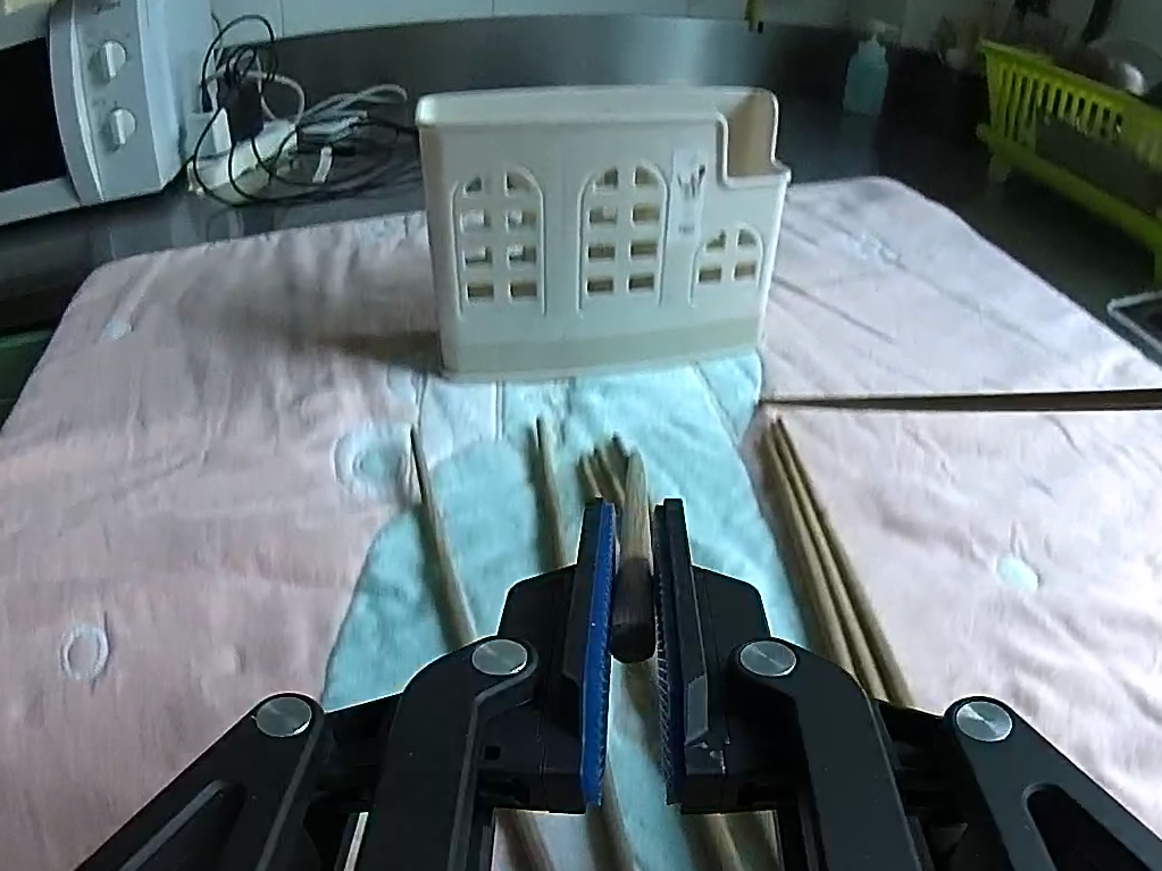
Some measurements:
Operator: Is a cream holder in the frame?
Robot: Yes.
